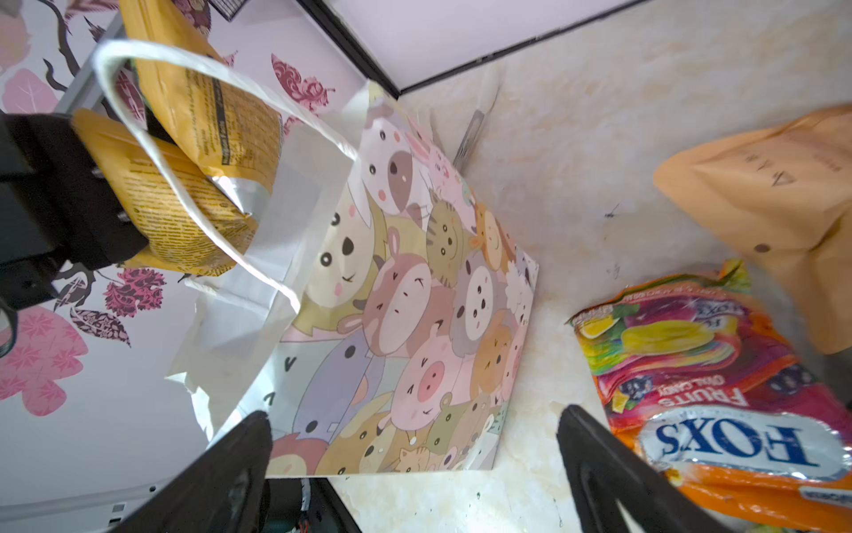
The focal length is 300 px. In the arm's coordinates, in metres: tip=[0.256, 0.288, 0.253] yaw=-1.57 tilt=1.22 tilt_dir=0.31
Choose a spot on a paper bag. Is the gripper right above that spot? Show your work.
Paper bag: at (761, 185)
Spot straight below the gripper: (600, 461)
Error right in the image ≈ 0.160 m
Error up in the image ≈ 0.133 m
Image right, in the arm's axes = (cos(yaw), sin(yaw)) = (cos(-1.57), sin(-1.57)) = (0.001, -1.000)
Image up, in the arm's axes = (-sin(yaw), cos(yaw)) = (1.000, 0.001)
Move = error right · image right + error up · image up = 0.160 · (0.001, -1.000) + 0.133 · (1.000, 0.001) = (0.133, -0.160) m
New position = tip + move = (0.256, 0.288) + (0.133, -0.160) = (0.389, 0.128) m
Length of the move = √(0.133² + (-0.160)²) = 0.208 m
Lined up (within 0.02 m)? 0.208 ≥ 0.02, so no
